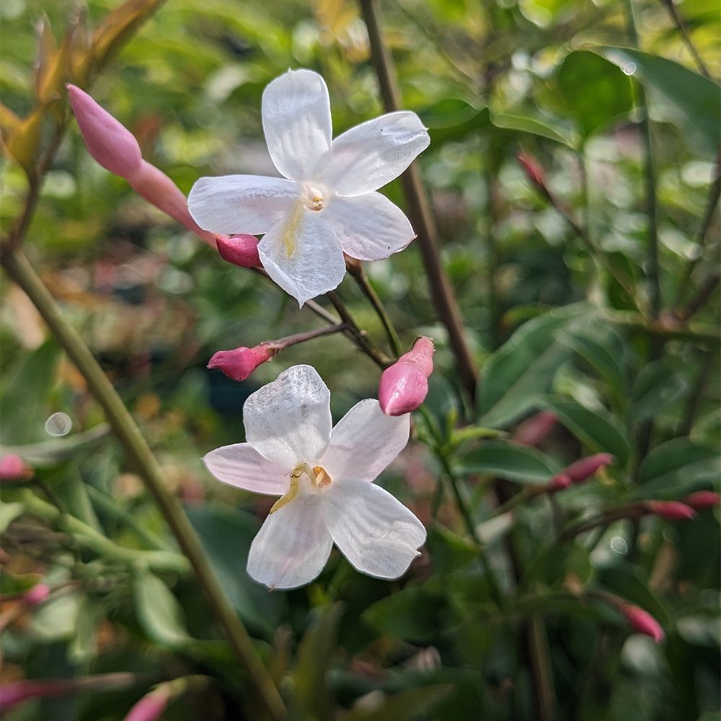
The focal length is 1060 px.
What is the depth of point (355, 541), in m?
0.101
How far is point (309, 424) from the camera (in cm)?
9.9
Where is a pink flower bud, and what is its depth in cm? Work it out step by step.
Pixel: (105, 135)
Endpoints: (68, 86), (133, 172)
Size in the image = sqrt((133 - 68)^2 + (172 - 86)^2) = 108 px
Physical size: about 1.1 cm
Depth = focal length * physical size / size in the image = 1060 * 1.1 / 108 = 10.8 cm
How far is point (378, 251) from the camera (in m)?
0.100
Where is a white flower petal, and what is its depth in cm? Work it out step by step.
Pixel: (297, 122)
Endpoints: (295, 179), (297, 70)
Size in the image = sqrt((297 - 295)^2 + (179 - 70)^2) = 109 px
Physical size: about 1.1 cm
Depth = focal length * physical size / size in the image = 1060 * 1.1 / 109 = 10.7 cm
